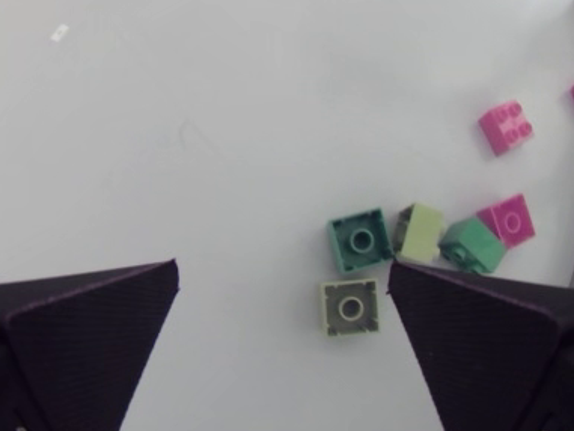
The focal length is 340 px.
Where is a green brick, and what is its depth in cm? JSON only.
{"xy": [472, 249], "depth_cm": 17.2}
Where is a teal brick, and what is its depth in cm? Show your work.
Pixel: (359, 231)
Opposite edges: (353, 216), (366, 265)
Apparent size = √((366 - 353)² + (265 - 216)²) = 51 px
Real size ≈ 2.9 cm
Depth = focal length · real size / apparent size = 340 · 2.9 / 51 = 19.3 cm
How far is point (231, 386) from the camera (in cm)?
18.5
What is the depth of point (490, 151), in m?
0.218
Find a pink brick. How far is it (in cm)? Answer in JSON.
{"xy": [505, 125], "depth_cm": 20.3}
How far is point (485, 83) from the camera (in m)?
0.233
